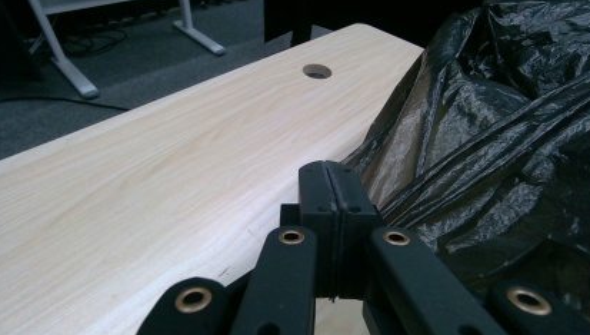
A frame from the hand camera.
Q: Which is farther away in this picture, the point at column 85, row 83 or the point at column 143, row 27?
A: the point at column 143, row 27
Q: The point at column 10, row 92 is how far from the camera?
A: 1.50 m
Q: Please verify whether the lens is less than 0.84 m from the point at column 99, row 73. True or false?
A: false
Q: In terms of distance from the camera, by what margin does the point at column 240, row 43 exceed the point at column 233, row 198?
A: 1.69 m
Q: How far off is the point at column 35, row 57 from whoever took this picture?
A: 1.70 m
